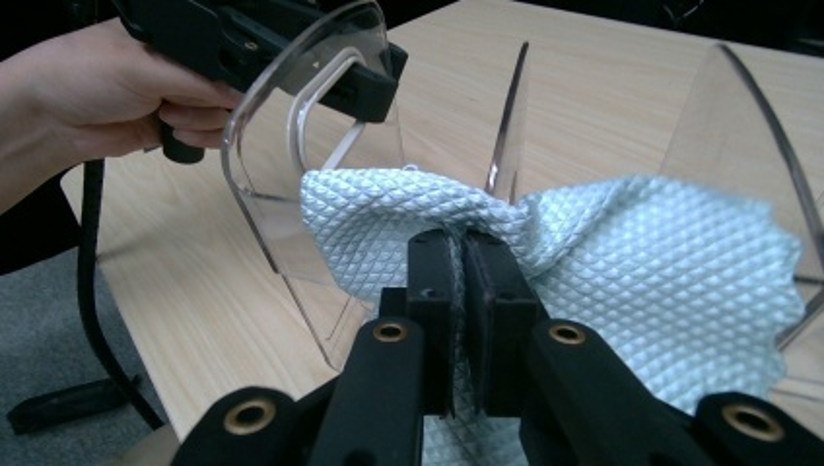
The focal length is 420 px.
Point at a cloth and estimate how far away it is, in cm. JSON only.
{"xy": [655, 257], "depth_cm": 10.3}
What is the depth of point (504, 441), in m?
0.09
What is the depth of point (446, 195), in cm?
9.5
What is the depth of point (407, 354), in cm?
6.3
